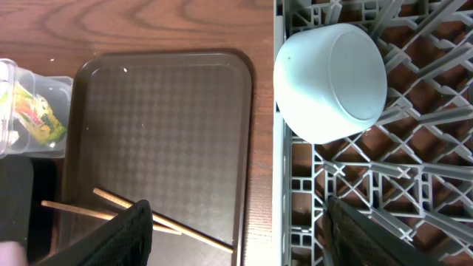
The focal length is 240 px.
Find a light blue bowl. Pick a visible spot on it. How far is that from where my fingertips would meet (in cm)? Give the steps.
Where the fingertips would meet: pixel (233, 219), depth ≈ 9.5 cm
Light blue bowl: pixel (330, 81), depth ≈ 19.8 cm
Ahead = object depth - fingertip depth = 19.8 - 9.5 = 10.3 cm
Right of the fingertips ≈ 8.0 cm
Down from the fingertips ≈ -7.6 cm
Distance = sqrt(ahead^2 + right^2 + down^2) = sqrt(10.3^2 + 8.0^2 + (-7.6)^2) = 15.1 cm
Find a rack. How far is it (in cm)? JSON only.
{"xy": [284, 193], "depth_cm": 24.4}
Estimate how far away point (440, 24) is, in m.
0.28
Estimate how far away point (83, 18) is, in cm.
42.3
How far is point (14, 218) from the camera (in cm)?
37.3
